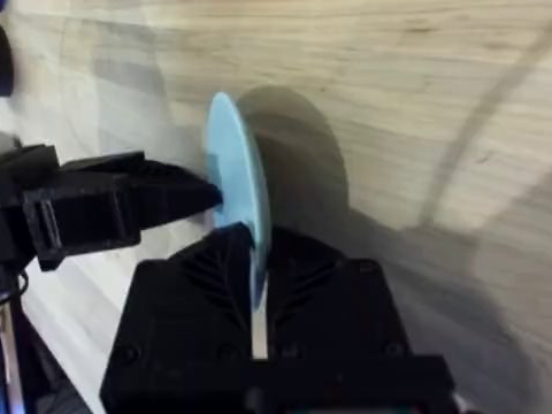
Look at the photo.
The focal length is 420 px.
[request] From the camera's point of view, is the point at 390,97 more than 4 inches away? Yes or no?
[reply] Yes.
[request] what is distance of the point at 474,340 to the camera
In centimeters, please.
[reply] 17.7
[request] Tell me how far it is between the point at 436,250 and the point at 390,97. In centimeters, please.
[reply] 6.7
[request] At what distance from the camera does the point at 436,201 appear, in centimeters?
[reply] 17.5
